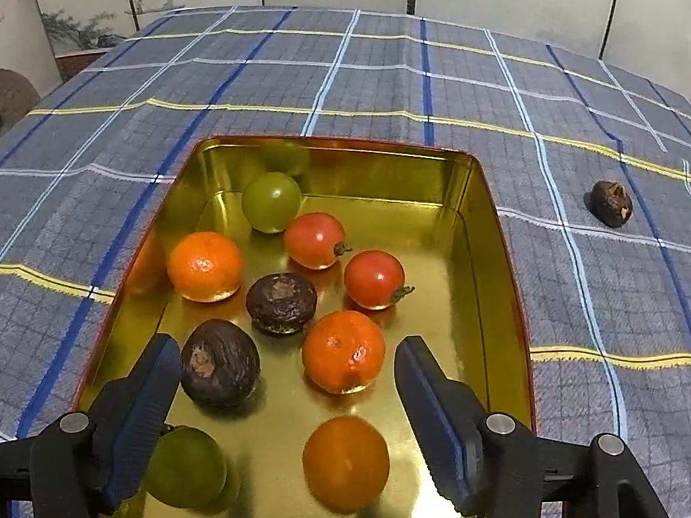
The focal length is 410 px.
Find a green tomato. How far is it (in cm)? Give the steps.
Location: (274, 196)
Edge pixels: (250, 223), (293, 180)
Size in the image = √((293 - 250)² + (223 - 180)²) = 61 px
Actual size ≈ 3.6 cm
Distance from the camera = focal length · actual size / size in the image = 410 · 3.6 / 61 = 24.2 cm
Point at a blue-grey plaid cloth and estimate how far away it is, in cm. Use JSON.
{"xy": [407, 80], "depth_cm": 39.4}
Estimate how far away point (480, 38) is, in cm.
49.8
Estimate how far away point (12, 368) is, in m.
0.20
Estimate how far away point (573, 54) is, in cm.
48.3
